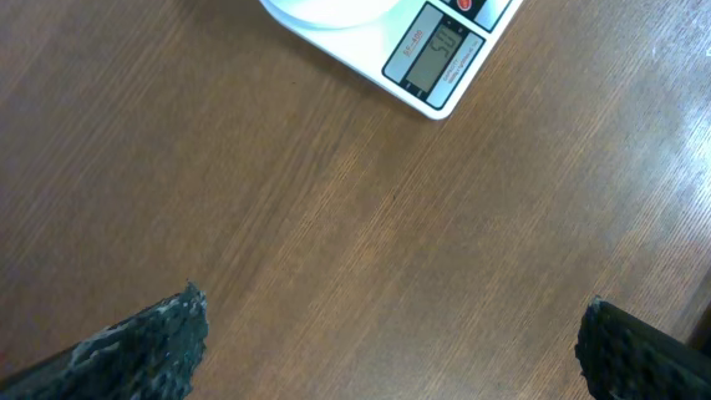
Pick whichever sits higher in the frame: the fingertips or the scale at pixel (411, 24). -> the scale at pixel (411, 24)
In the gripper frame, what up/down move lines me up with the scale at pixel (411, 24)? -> up: 4.0 centimetres
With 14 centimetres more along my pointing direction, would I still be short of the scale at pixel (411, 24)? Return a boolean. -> true
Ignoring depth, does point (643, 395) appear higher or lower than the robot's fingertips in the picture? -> lower
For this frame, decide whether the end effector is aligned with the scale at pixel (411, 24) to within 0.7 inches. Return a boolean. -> false
